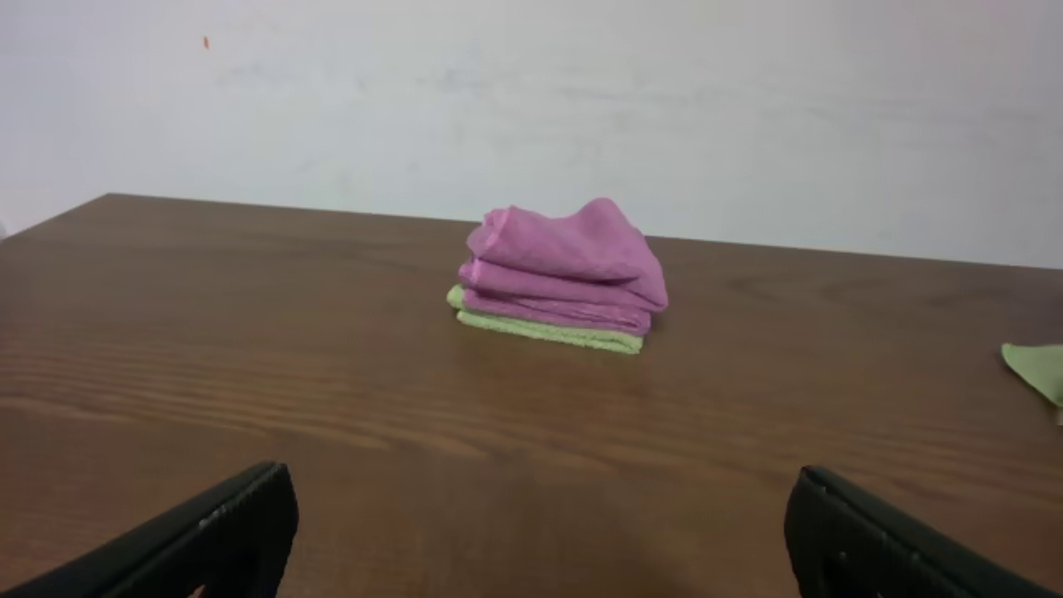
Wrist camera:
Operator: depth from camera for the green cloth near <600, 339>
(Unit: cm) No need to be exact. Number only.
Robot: 42
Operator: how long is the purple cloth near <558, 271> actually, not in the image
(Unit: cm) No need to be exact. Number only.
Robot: 15
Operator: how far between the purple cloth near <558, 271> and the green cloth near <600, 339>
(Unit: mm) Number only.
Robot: 62
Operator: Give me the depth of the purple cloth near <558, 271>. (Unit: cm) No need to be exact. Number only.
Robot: 41
